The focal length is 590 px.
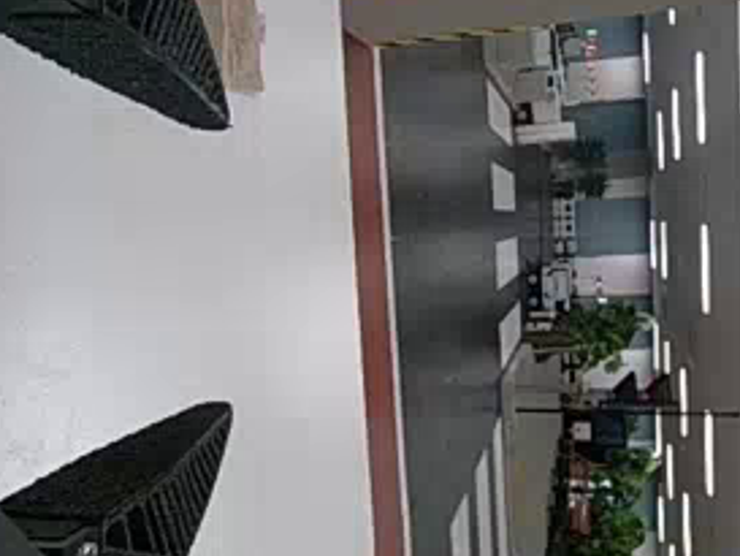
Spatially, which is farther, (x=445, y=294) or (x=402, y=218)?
(x=445, y=294)

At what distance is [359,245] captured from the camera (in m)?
2.852

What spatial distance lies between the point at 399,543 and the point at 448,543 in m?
1.113

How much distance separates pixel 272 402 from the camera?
0.515 meters

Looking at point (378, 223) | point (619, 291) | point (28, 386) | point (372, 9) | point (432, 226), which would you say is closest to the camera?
point (28, 386)

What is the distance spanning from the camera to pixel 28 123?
1.039ft

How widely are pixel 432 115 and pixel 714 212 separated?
16.656ft

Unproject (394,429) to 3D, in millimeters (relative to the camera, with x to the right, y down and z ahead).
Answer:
(141, 824, 3233)

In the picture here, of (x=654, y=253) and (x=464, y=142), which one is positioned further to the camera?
(x=654, y=253)

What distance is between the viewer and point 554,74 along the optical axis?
8455mm

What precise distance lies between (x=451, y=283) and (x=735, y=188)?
3910mm

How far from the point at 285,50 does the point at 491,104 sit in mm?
6610

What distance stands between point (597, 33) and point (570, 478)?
27.786ft

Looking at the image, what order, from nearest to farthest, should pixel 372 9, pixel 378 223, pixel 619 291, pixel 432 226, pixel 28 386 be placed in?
1. pixel 28 386
2. pixel 372 9
3. pixel 378 223
4. pixel 432 226
5. pixel 619 291

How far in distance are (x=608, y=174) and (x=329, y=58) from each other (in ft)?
35.184

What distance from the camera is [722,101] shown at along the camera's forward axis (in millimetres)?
6736

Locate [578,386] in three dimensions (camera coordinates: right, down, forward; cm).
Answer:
(357.2, 186.5, 972.0)

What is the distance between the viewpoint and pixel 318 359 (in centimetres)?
59.3

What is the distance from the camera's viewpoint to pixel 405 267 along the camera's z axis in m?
3.516

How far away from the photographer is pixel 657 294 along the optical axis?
381.93 inches

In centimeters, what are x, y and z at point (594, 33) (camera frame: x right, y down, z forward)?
(376.0, -410.5, 931.8)

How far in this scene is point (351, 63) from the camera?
111.49 inches

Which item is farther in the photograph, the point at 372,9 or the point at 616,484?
the point at 616,484
